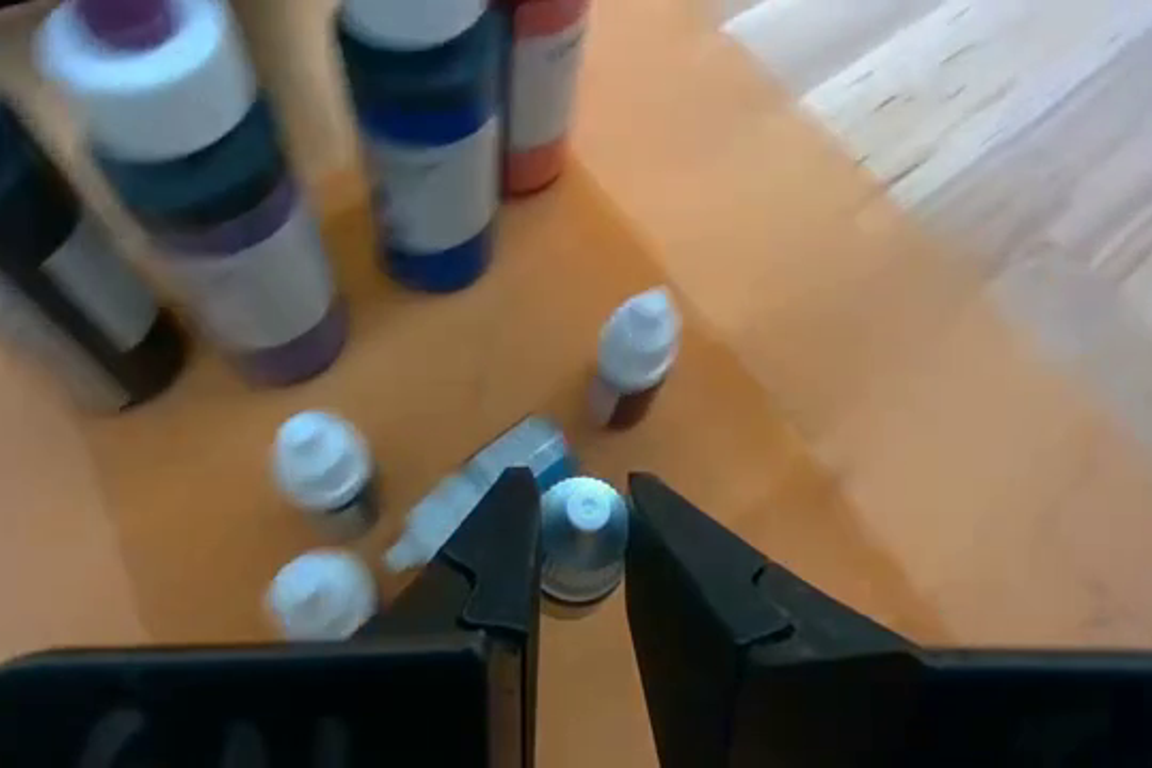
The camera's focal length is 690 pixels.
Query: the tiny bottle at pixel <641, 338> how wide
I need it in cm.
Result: 1.6cm.
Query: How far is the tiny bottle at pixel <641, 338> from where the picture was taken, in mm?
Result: 150mm.
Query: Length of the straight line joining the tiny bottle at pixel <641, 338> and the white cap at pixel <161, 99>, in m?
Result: 0.098m.
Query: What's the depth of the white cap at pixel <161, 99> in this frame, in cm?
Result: 10.6cm.
